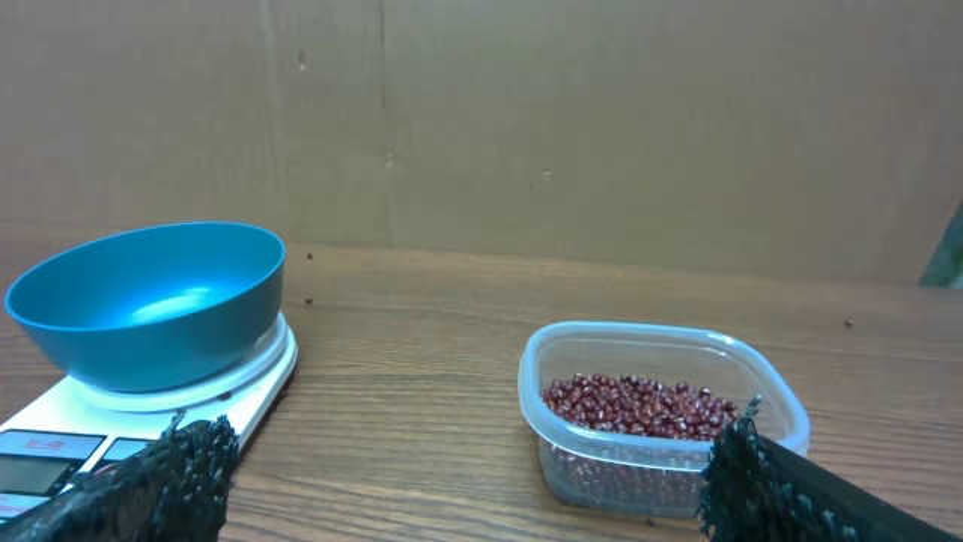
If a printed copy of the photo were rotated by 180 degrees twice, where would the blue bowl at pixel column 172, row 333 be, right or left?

left

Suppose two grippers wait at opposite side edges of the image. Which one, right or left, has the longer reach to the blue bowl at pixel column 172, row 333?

right

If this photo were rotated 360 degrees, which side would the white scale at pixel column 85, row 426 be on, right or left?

left

